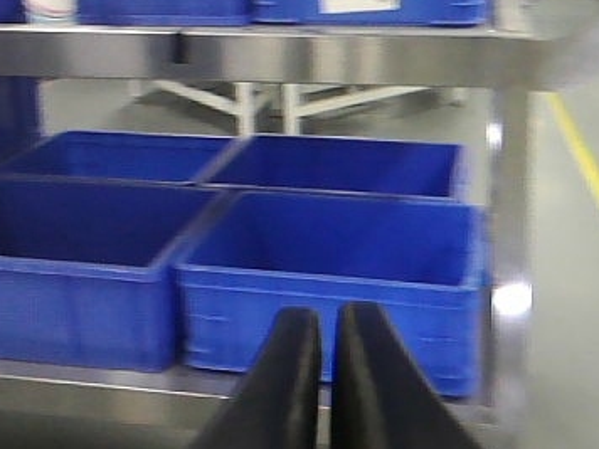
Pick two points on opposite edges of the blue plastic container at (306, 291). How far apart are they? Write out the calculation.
Real span ≈ 40.0 cm
Edges: (181, 285), (480, 300)
Span in pixels = √((480 - 181)² + (300 - 285)²) = 299 px
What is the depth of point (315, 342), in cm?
10.2
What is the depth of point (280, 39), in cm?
93.0
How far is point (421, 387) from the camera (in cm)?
9.1
